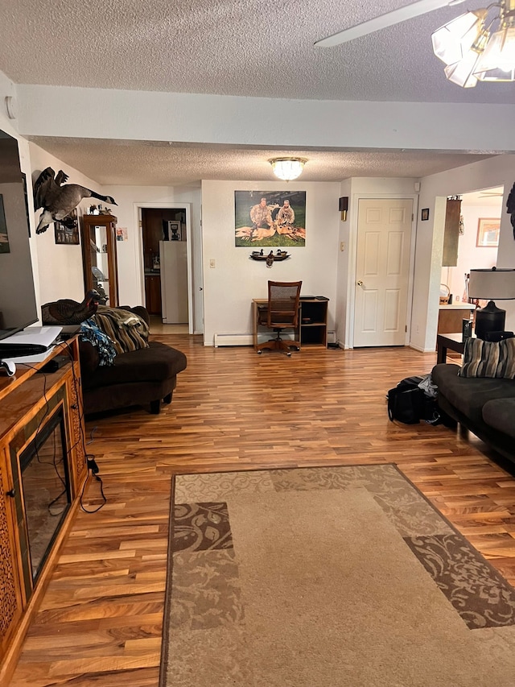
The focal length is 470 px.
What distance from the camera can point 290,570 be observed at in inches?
79.1

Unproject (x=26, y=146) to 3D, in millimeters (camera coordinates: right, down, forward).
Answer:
(-1591, -1355, 3254)

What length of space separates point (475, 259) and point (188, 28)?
7486mm

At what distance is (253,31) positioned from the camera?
2.22 m

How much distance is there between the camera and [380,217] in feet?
21.0

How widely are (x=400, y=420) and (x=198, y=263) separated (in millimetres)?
4615

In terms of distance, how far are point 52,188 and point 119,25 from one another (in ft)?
6.88

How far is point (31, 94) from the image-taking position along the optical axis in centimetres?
301

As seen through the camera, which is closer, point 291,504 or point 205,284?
point 291,504

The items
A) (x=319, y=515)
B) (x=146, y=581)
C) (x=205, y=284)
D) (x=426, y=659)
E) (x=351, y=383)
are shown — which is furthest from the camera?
(x=205, y=284)

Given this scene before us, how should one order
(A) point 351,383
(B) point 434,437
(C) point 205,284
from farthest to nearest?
1. (C) point 205,284
2. (A) point 351,383
3. (B) point 434,437

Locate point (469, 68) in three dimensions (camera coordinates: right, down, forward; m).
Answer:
(0.81, -1.05, 1.79)

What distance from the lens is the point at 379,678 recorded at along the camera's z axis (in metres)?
1.50

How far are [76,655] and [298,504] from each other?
49.8 inches

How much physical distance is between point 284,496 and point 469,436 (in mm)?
1671

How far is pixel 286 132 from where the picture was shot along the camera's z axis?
10.8ft

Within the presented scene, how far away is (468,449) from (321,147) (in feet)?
7.78

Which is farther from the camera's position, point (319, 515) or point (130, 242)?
point (130, 242)

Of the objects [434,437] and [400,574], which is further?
[434,437]

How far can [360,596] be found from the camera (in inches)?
73.2

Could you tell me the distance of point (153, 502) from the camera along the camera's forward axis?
2562mm

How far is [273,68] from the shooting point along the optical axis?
2699 mm

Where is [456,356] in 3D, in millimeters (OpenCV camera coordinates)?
(2593, 168, 6137)
